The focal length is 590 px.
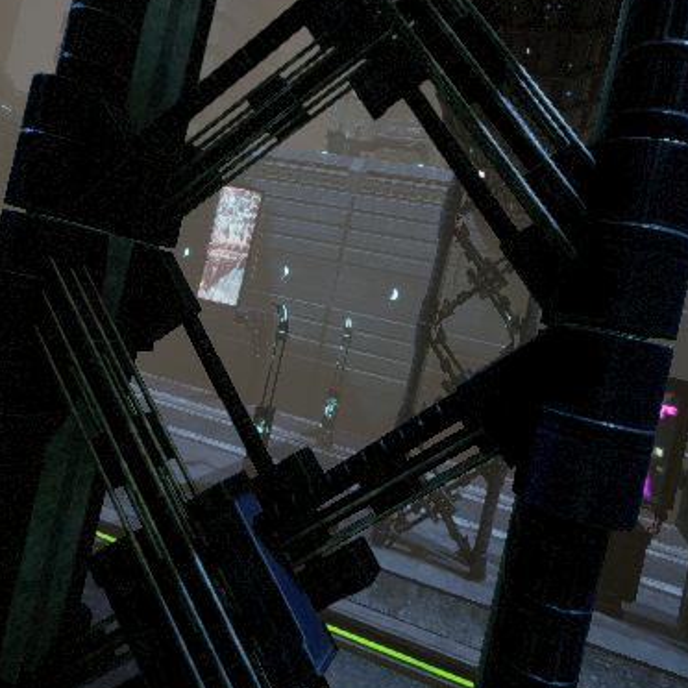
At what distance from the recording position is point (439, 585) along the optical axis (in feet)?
48.5

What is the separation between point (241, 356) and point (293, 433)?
6801mm

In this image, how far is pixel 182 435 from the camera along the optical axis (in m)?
22.4

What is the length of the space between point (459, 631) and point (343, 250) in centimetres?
2013

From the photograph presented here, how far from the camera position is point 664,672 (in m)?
13.4

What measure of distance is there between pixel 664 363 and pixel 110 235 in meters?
2.64

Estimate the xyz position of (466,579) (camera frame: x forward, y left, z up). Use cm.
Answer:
(1551, -303, -581)

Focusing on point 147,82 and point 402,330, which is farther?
point 402,330

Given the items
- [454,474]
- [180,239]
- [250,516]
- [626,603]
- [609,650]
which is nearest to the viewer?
[250,516]

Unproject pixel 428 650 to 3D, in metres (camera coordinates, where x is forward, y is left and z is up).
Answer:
(12.64, -1.66, -6.12)

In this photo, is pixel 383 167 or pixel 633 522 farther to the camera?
pixel 383 167

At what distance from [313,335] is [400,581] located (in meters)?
17.4

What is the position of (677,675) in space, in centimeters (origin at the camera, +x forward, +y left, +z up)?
(1330, -694, -686)

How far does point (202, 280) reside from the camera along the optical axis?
3251 cm

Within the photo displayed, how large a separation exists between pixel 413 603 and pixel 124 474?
43.9ft

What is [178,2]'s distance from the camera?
3.17 m

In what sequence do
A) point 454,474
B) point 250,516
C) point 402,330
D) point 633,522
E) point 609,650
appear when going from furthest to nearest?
1. point 402,330
2. point 609,650
3. point 454,474
4. point 250,516
5. point 633,522

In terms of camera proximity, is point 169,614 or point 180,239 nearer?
point 169,614

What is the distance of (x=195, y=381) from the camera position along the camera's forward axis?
32.8 m

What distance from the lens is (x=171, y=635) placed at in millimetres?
2586

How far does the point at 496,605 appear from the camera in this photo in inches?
98.6

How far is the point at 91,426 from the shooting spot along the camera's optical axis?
3.33 meters

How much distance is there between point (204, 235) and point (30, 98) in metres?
31.0
